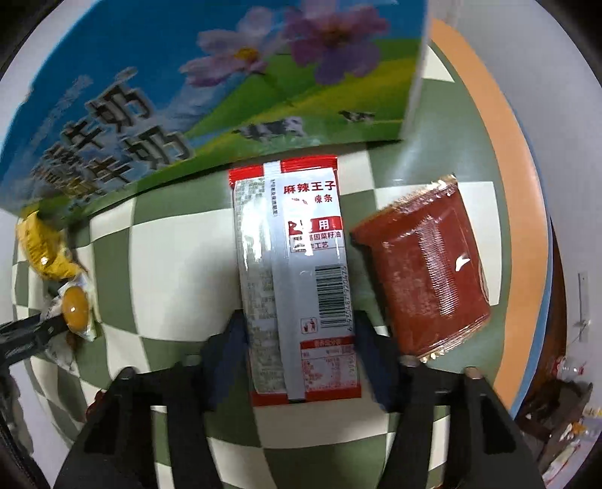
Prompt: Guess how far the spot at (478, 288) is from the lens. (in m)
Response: 0.093 meters

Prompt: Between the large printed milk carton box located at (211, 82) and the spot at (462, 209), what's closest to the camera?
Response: The large printed milk carton box located at (211, 82)

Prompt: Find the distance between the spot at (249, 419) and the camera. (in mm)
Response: 108 millimeters

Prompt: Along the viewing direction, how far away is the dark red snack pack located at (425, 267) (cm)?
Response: 9.9 centimeters

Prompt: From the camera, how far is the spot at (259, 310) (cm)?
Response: 10.6 centimeters

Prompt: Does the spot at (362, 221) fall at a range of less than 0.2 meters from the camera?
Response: Yes

